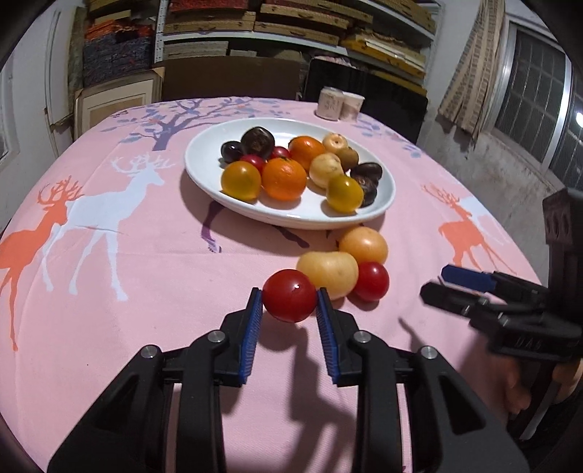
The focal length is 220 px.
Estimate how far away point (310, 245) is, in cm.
19.7
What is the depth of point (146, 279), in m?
0.14
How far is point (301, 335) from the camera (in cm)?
13.8
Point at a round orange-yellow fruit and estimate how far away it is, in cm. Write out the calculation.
Pixel: (363, 244)
Edges: (345, 231), (385, 261)
Apparent size = sqrt((385 - 345)**2 + (261 - 231)**2) = 50 px
Physical size ~ 4.2 cm
Depth = focal length * physical size / apparent size = 220 * 4.2 / 50 = 18.5 cm
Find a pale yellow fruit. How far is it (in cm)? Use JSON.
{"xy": [328, 273], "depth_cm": 14.0}
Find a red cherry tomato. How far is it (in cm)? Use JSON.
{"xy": [290, 295], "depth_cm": 11.1}
